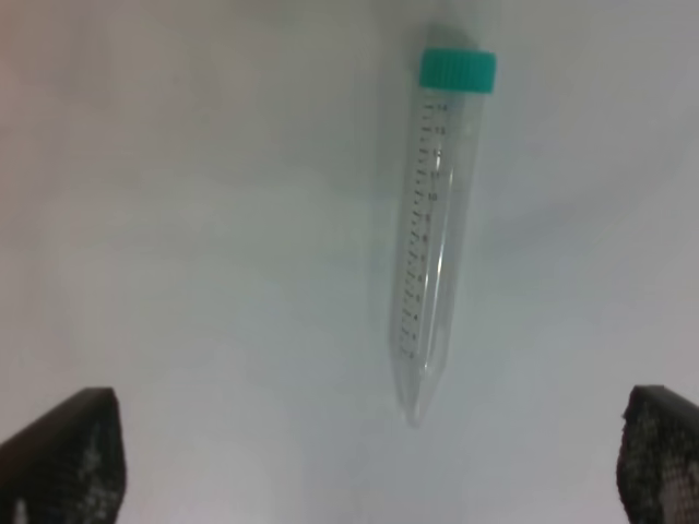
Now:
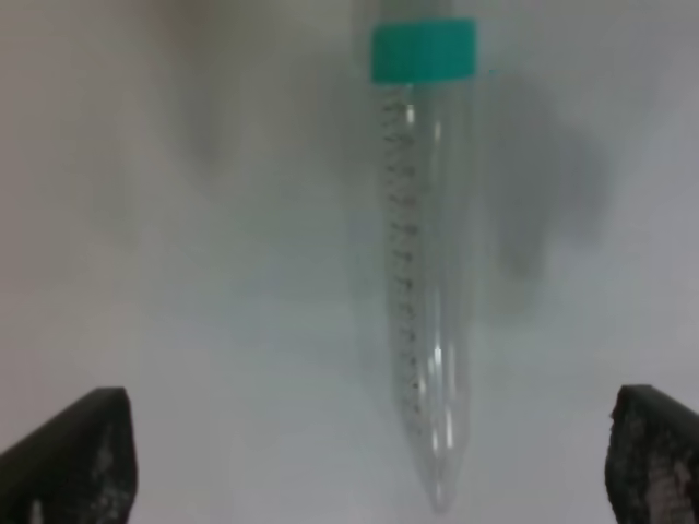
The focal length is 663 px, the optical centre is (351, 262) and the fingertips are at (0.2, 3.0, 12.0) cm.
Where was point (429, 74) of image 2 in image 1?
[464, 87]
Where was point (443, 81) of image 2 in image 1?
[472, 93]
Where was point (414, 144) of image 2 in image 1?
[446, 135]
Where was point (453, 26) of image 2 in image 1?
[483, 58]
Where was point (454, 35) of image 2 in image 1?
[483, 64]
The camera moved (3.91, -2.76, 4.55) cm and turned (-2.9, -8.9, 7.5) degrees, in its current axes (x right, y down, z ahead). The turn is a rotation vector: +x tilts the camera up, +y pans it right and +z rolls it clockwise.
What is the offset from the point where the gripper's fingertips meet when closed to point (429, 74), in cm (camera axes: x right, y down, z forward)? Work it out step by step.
Same point in image 1: (464, 87)
Lens distortion: small
With the camera's turn undone = (464, 87) rotated by (2.9, 8.9, -7.5) degrees = (548, 22)
Parallax in x = 548 - 429 = 119 px
Pixels from centre = 548 - 351 = 197 px
Depth = (focal length × move right - pixels from centre × move ahead) / parallax = (663 × 3.91 - 197 × 4.55) / 119 = (2592.33 - 896.35) / 119 = 1695.98 / 119 = 14.3 cm
Right of the camera = (x - centre x) × depth / focal length = (429 - 351) × 14.3 / 663 = 1.7 cm
Down from the camera = (y - centre y) × depth / focal length = (74 - 262) × 14.3 / 663 = -4.1 cm
Offset = (right, down, depth) - fingertips = (1.7, -4.1, 14.3) - (0.2, 3.0, 12.0) = (1.5, -7.1, 2.3) cm
Between the fingers? no
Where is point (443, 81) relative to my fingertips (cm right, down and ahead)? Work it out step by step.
Same point in image 1: (472, 93)
Lens distortion: small
With the camera's turn undone = (472, 93) rotated by (2.9, 8.9, -7.5) degrees = (558, 27)
Parallax in x = 558 - 443 = 115 px
Pixels from centre = 558 - 351 = 207 px
Depth = (focal length × move right - pixels from centre × move ahead) / parallax = (663 × 3.91 - 207 × 4.55) / 115 = (2592.33 - 941.85) / 115 = 1650.48 / 115 = 14.4 cm
Right of the camera = (x - centre x) × depth / focal length = (443 - 351) × 14.4 / 663 = 2.0 cm
Down from the camera = (y - centre y) × depth / focal length = (81 - 262) × 14.4 / 663 = -3.9 cm
Offset = (right, down, depth) - fingertips = (2.0, -3.9, 14.4) - (0.2, 3.0, 12.0) = (1.8, -6.9, 2.4) cm
Between the fingers? no
